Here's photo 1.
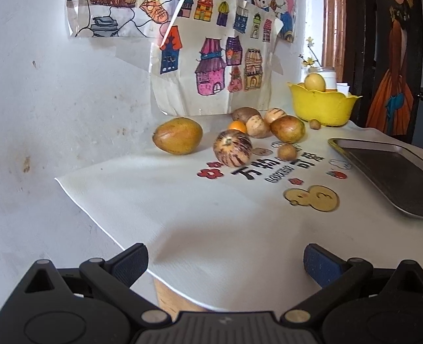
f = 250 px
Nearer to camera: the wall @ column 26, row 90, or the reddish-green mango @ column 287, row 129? The wall.
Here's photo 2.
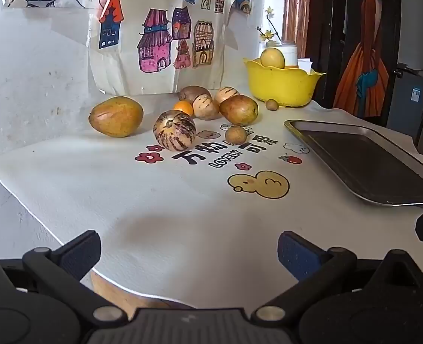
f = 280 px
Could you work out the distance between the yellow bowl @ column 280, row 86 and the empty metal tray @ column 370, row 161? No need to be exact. 310 mm.
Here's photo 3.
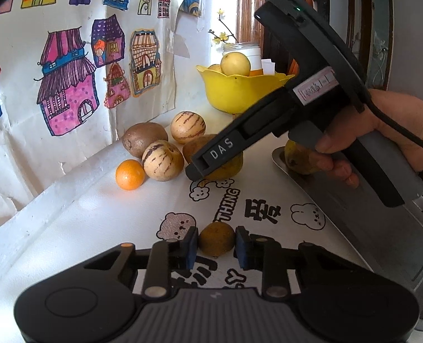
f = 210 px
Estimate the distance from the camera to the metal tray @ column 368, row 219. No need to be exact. 180 mm.
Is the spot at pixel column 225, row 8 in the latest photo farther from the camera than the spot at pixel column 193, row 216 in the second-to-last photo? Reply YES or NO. YES.
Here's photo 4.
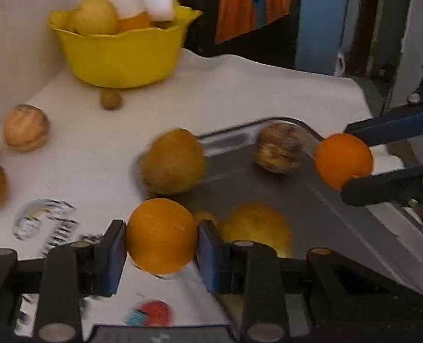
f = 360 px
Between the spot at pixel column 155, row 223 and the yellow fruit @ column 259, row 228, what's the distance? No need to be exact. 100 mm.
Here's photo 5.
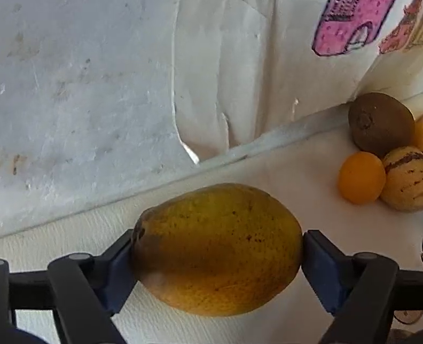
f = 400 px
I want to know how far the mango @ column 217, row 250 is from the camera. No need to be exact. 126 mm.
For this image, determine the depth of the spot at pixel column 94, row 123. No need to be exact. 147 mm.
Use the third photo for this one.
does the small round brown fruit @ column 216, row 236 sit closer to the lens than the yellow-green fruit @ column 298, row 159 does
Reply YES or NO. YES.
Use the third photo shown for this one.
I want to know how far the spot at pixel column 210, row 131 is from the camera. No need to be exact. 361 mm.
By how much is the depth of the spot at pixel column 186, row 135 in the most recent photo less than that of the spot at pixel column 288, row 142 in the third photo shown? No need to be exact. 105 mm.
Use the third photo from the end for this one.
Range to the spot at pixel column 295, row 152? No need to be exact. 228 mm.
